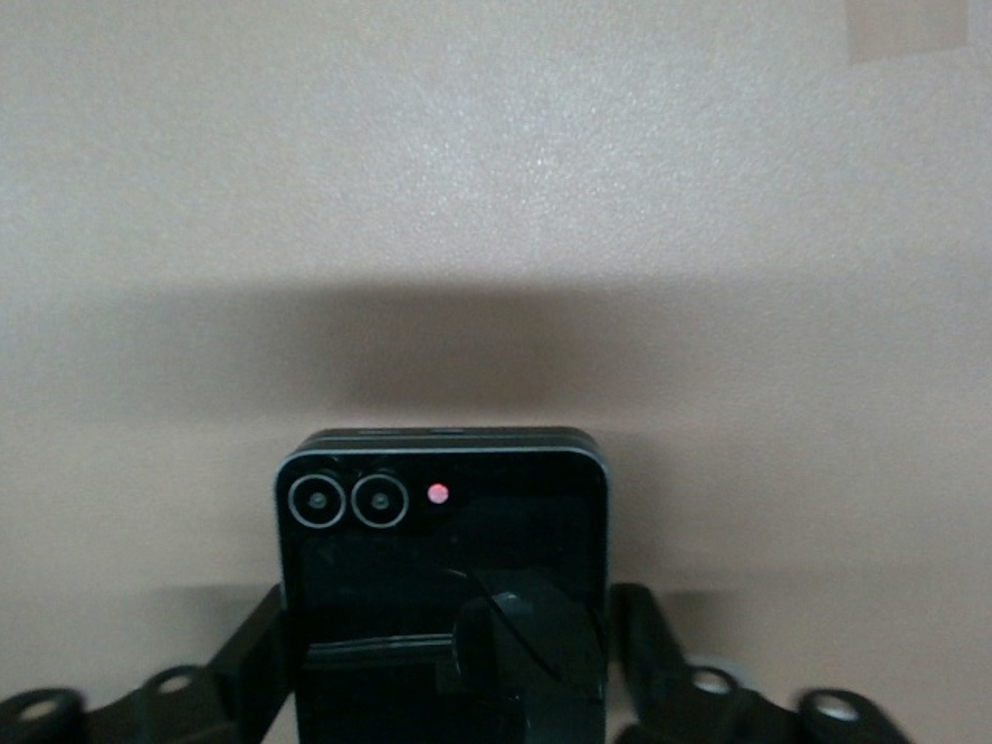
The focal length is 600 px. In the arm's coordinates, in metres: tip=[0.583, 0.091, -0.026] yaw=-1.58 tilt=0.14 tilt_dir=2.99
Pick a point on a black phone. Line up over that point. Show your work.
Black phone: pixel (442, 549)
Where the gripper would land: (463, 605)
Offset right in the image ≈ 0.000 m
Offset up in the image ≈ 0.034 m
Image right, in the arm's axes = (cos(yaw), sin(yaw)) = (cos(-1.58), sin(-1.58)) = (-0.009, -1.000)
Image up, in the arm's axes = (-sin(yaw), cos(yaw)) = (1.000, -0.009)
Move = offset right × image right + offset up × image up = 0.000 × (-0.009, -1.000) + 0.034 × (1.000, -0.009) = (0.034, 0.000) m
Goal = tip + move = (0.583, 0.091) + (0.034, 0.000) = (0.617, 0.091) m
Length of the move = √(0.034² + 0.000²) = 0.034 m
Lined up before moving (within 0.02 m)? 0.034 ≥ 0.02, so no
